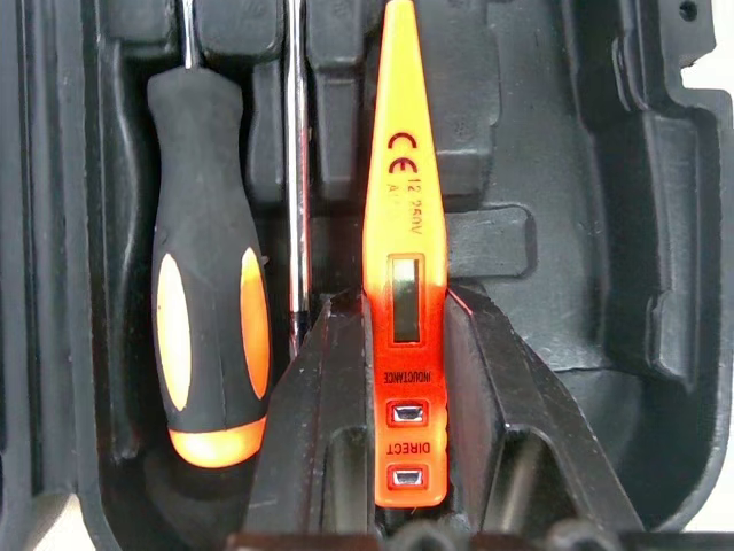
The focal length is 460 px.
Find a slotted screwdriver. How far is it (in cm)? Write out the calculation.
Pixel: (205, 332)
Edge pixels: (153, 237), (255, 230)
Apparent span = √((255 − 153)² + (237 − 230)²) = 102 px
Real span ≈ 2.0 cm
Distance from the camera = focal length × real span ÷ apparent span = 460 × 2.0 ÷ 102 = 9.0 cm
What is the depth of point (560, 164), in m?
0.119
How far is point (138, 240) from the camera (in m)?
0.093
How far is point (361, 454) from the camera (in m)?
0.059
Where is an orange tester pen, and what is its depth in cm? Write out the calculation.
Pixel: (400, 286)
Edge pixels: (362, 254), (446, 254)
Apparent span = 446 − 362 = 84 px
Real span ≈ 1.7 cm
Distance from the camera = focal length × real span ÷ apparent span = 460 × 1.7 ÷ 84 = 9.3 cm
